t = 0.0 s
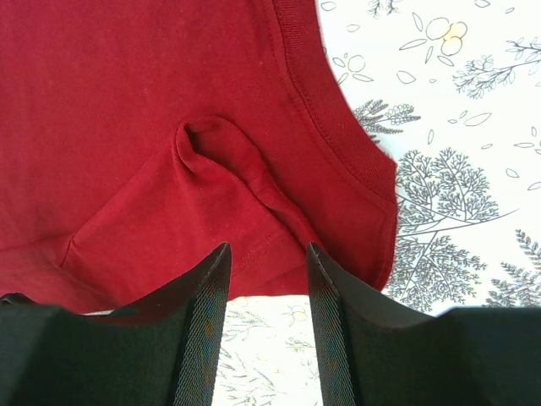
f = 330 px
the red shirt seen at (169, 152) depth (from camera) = 21 cm.
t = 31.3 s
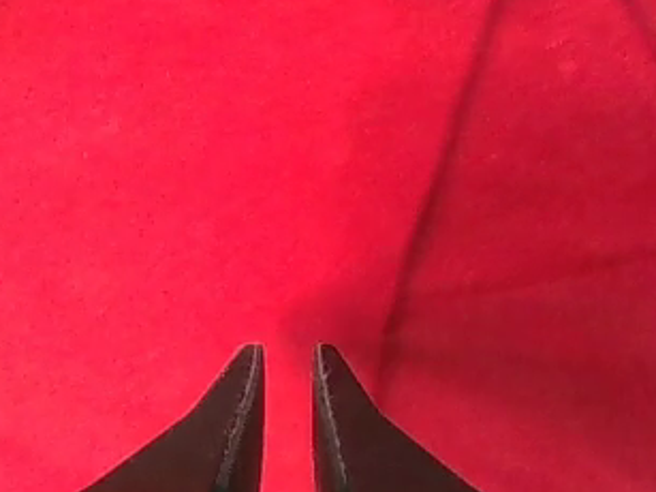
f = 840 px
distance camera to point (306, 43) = 14 cm.
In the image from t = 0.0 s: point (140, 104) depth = 21 cm.
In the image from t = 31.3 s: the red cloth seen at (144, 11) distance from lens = 15 cm.
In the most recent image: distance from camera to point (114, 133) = 16 cm.
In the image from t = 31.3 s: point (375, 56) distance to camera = 14 cm.
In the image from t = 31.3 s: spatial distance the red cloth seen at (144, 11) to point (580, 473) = 12 cm.
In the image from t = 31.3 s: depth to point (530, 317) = 15 cm.
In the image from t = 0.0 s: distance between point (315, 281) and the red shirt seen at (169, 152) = 14 cm.
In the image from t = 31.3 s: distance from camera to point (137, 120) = 16 cm.
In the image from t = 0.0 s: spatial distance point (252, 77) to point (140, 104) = 8 cm.
